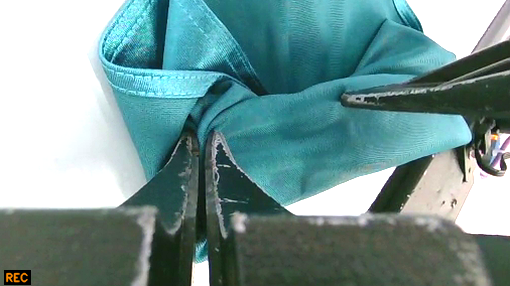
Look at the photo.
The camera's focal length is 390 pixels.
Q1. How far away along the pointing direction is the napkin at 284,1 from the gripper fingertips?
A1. 0.068 m.

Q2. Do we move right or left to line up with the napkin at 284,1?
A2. Right.

